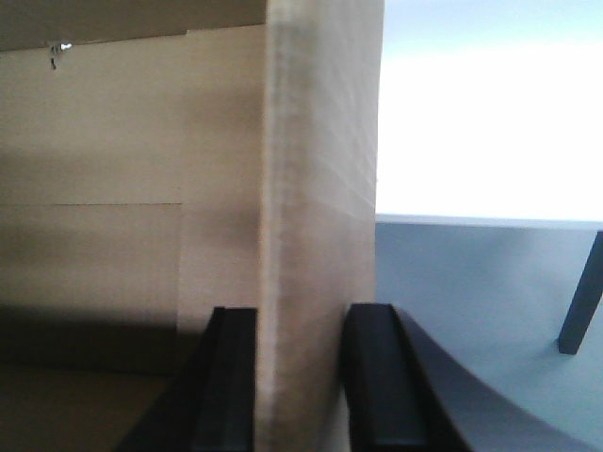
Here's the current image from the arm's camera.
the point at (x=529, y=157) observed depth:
0.48 m
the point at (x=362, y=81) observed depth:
0.15 m
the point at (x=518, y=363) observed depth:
1.22 m
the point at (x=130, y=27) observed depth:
0.34 m
